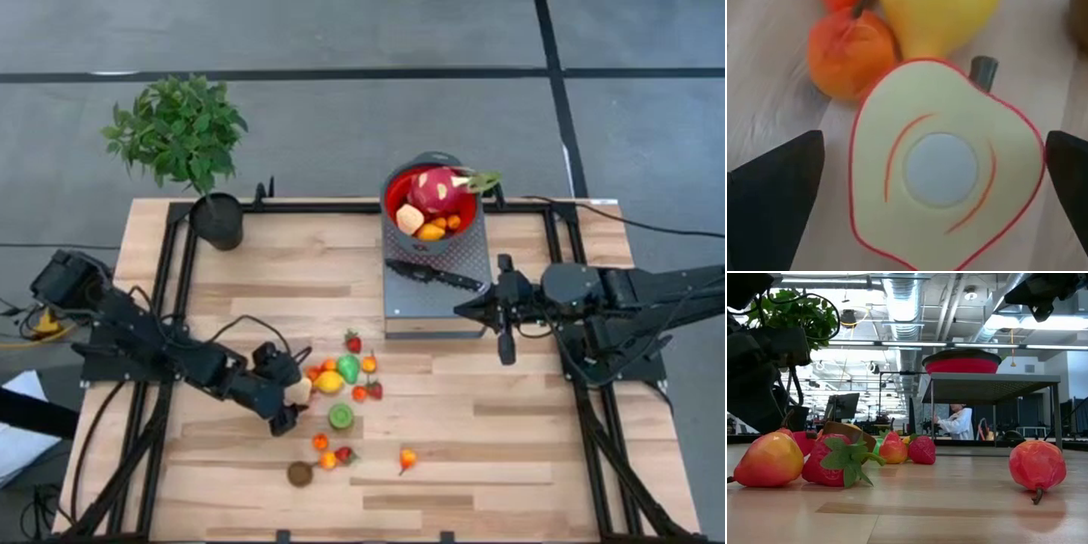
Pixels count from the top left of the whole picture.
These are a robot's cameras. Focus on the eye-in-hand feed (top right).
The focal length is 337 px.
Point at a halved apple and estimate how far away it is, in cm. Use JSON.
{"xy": [945, 161], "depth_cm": 9.0}
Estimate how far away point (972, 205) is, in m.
0.091
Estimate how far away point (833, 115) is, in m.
0.122
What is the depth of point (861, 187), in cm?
9.1
